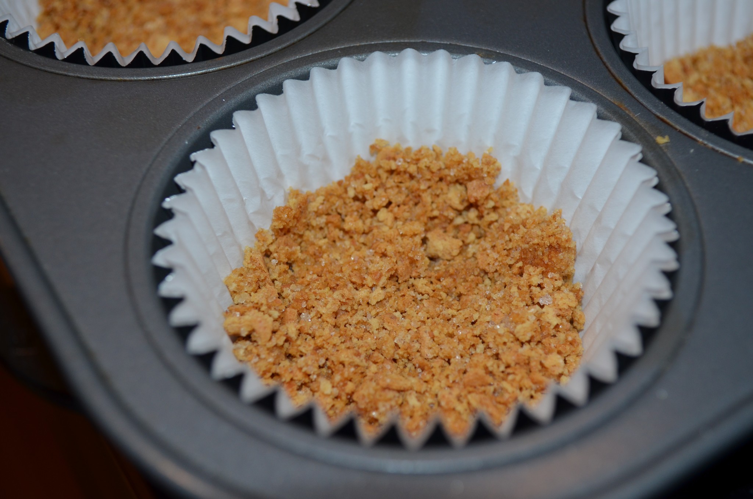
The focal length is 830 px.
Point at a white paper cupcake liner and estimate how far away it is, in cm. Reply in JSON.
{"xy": [446, 120], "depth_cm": 11.4}
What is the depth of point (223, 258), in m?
0.105
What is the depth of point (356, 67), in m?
0.111
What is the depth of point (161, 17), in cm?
13.5
